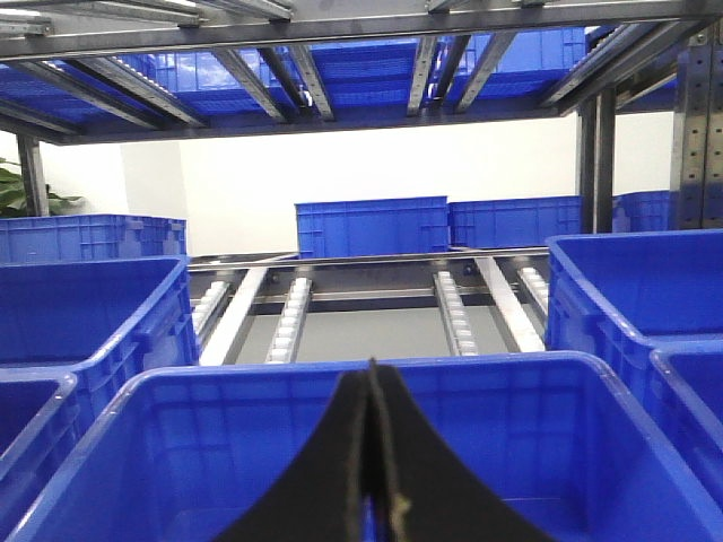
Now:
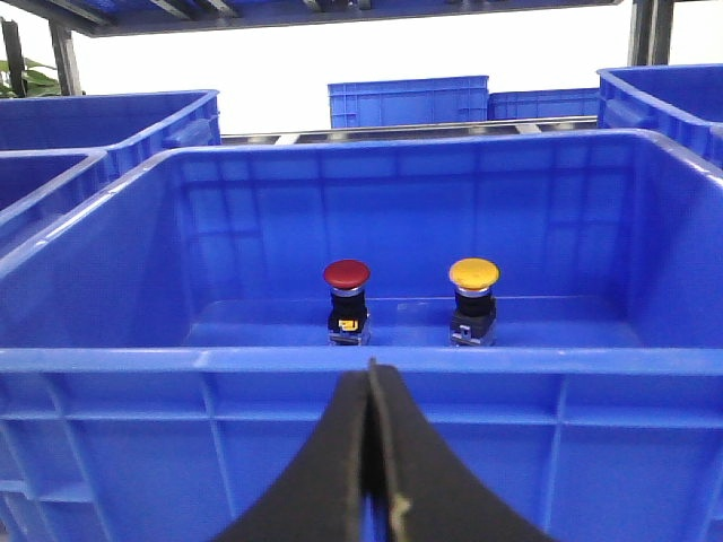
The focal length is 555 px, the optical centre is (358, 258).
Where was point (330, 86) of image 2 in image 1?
[297, 205]
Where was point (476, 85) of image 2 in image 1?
[436, 204]
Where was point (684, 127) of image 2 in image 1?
[626, 338]
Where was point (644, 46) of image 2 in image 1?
[590, 158]
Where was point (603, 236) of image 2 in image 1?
[561, 445]
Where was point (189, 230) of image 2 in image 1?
[158, 449]
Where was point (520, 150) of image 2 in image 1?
[479, 372]
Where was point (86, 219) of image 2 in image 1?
[58, 502]
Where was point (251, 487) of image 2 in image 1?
out of view
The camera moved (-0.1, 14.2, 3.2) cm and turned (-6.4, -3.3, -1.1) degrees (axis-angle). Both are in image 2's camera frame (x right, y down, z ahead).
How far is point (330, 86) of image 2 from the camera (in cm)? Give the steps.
Match in image 1: (297, 205)
Lens distortion: small
Without the rotation = (297, 205) rotated by (6.4, 3.3, 1.1) degrees = (330, 141)
Shift in y = 141 − 86 = 55 px
Pixels from centre = 141 − 258 = -117 px
Depth = (focal length × move down − pixels from centre × move ahead) ÷ shift = (555 × 14.2 − (-117) × 3.2) ÷ 55 = (7881 − (-374.4)) ÷ 55 = 8255.4 ÷ 55 = 150.1 cm
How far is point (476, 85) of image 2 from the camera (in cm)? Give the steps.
Match in image 1: (436, 204)
Lens distortion: small
Without the rotation = (436, 204) rotated by (6.4, 3.3, 1.1) degrees = (472, 141)
Shift in y = 141 − 85 = 56 px
Pixels from centre = 141 − 258 = -117 px
Depth = (focal length × move down − pixels from centre × move ahead) ÷ shift = (555 × 14.2 − (-117) × 3.2) ÷ 56 = (7881 − (-374.4)) ÷ 56 = 8255.4 ÷ 56 = 147.4 cm
